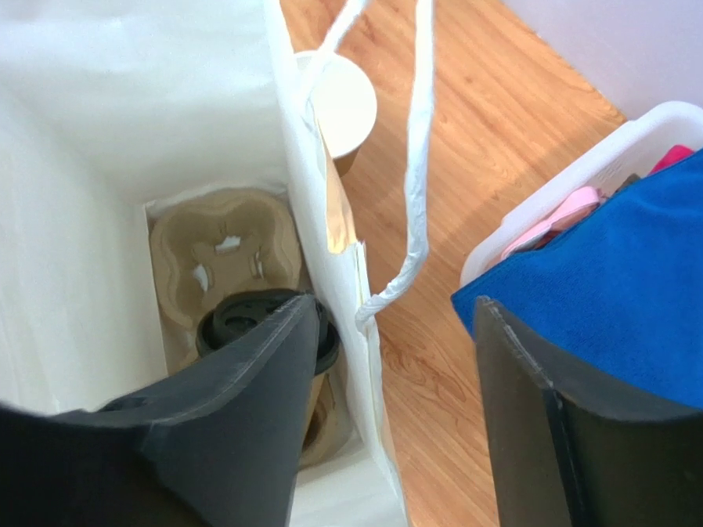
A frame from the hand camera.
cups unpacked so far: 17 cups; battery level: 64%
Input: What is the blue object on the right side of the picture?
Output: It is a piece of blue cloth, draped over a white container.
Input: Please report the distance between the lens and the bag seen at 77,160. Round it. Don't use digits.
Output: eleven inches
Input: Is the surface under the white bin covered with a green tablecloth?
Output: No, it's bare wood grain.
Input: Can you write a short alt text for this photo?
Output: A gripper reaches into a white paper bag holding a drink carrier and a dark-lidded cup, beside a white bin with a blue cloth on a wooden surface.
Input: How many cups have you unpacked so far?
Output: 17 cups
